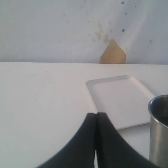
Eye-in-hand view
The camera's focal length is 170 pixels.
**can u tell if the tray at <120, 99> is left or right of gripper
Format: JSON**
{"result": "right"}

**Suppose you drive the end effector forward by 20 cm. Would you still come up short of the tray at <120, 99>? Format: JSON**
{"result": true}

